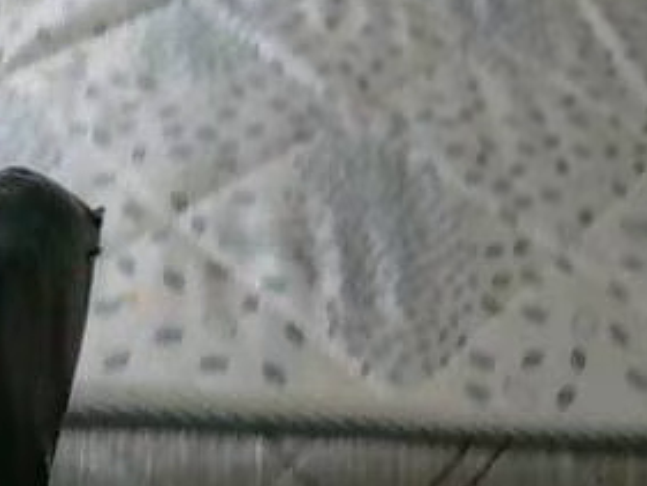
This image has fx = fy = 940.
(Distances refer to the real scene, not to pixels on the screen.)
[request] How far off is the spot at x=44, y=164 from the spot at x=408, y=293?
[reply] Roughly 13.6 cm.
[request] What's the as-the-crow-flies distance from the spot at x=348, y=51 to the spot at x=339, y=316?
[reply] About 15.4 cm apart.
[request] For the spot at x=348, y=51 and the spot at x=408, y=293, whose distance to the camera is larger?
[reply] The spot at x=348, y=51 is further away.
